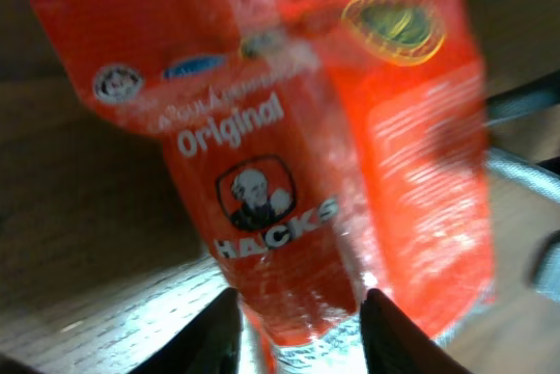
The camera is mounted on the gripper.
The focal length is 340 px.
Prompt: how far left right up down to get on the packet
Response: right: 0.3 cm; up: 5.6 cm

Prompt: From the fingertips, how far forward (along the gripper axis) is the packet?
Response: 0.9 cm

